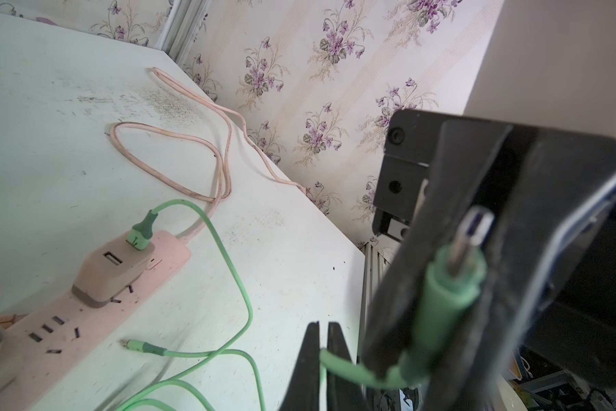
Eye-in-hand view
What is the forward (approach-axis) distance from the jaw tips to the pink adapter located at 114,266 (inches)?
2.7 inches ahead.

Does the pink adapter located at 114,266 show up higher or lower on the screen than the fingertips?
In the shot, the pink adapter located at 114,266 appears higher than the fingertips.

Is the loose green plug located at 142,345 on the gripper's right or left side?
Left, judging by the image.

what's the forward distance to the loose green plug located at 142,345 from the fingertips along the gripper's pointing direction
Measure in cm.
Still 6.9 centimetres.

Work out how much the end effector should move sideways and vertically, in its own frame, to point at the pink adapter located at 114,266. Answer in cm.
The alignment correction needed for the pink adapter located at 114,266 in the end effector's frame is 15.6 centimetres to the left and 2.8 centimetres down.

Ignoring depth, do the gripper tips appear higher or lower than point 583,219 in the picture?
The gripper tips are lower in the picture.

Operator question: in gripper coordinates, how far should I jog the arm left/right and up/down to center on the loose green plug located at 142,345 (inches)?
Go 6.5 inches to the left and 4.5 inches down.

